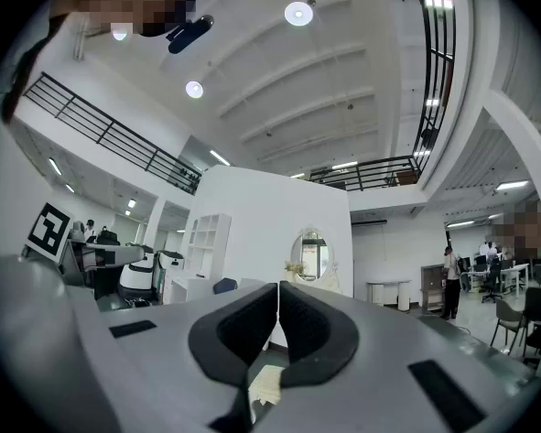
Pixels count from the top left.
camera to the spot at pixel 304,186 longer than camera to the spot at pixel 186,102? Reply YES or NO. -> NO.
Pick the farther one: the spot at pixel 324,265 or the spot at pixel 235,265. Answer in a sentence. -> Between the spot at pixel 324,265 and the spot at pixel 235,265, the greater distance from the camera belongs to the spot at pixel 235,265.
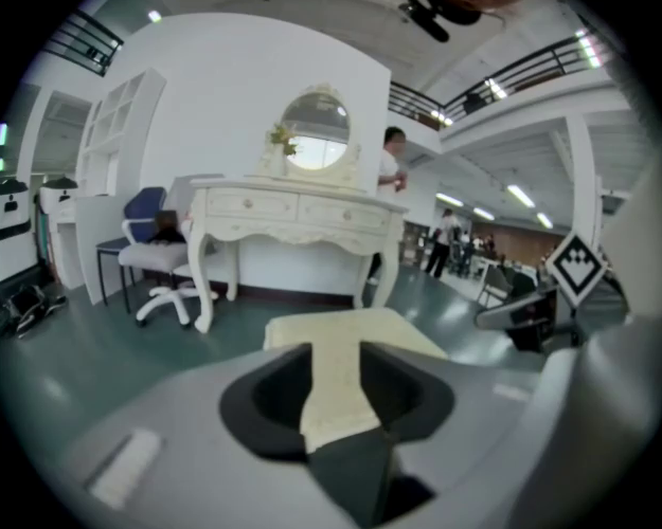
camera to the white dressing table near 294,211 longer than camera to the spot at pixel 258,240? Reply YES or NO. -> NO.
Pick the farther one: the spot at pixel 307,258 or the spot at pixel 466,289. Answer in a sentence. -> Between the spot at pixel 307,258 and the spot at pixel 466,289, the greater distance from the camera belongs to the spot at pixel 466,289.
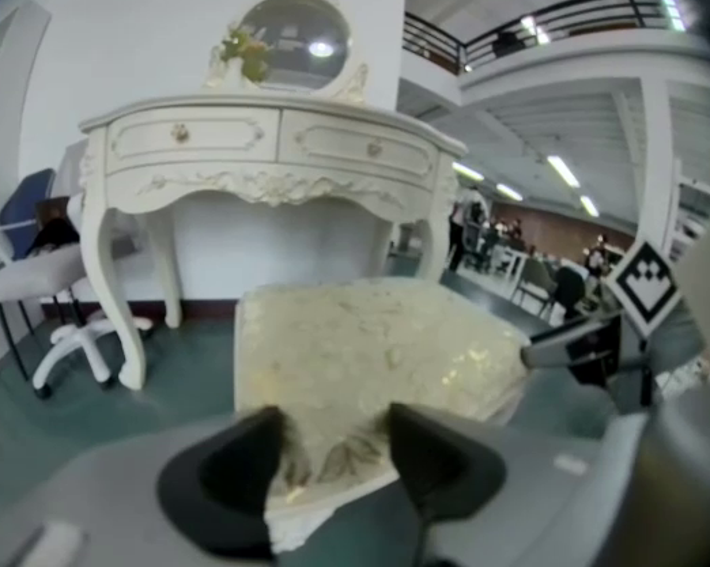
camera to the spot at pixel 153,282 longer than camera to the dressing table near 264,150? Reply YES or NO. -> YES.
Pick the farther one: the spot at pixel 488,181 or the spot at pixel 153,276. Answer in a sentence. -> Between the spot at pixel 488,181 and the spot at pixel 153,276, the greater distance from the camera belongs to the spot at pixel 488,181.
